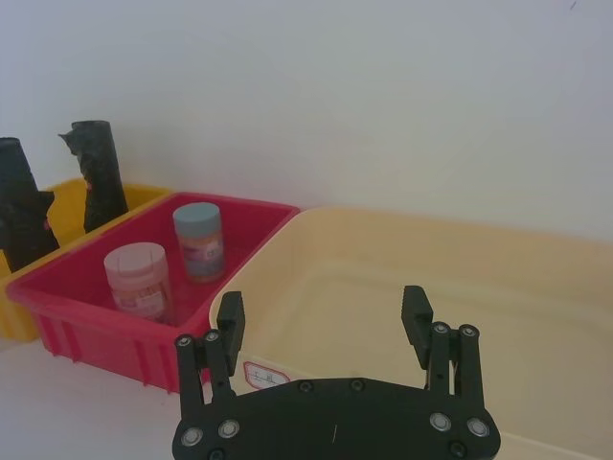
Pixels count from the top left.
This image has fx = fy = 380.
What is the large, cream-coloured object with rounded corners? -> It is an open plastic bin.
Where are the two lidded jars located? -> The two lidded jars are inside the red bin.
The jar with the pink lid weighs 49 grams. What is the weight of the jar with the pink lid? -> 49 grams
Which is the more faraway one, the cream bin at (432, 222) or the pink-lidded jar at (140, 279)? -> The cream bin.
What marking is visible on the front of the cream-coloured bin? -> A white label with a red border
